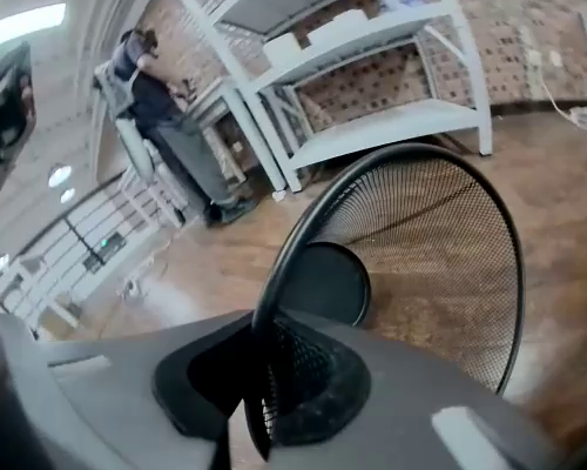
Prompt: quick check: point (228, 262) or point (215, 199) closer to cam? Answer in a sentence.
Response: Point (228, 262) is nearer.

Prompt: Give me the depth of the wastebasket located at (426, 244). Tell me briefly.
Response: Depth: 15.7 inches.

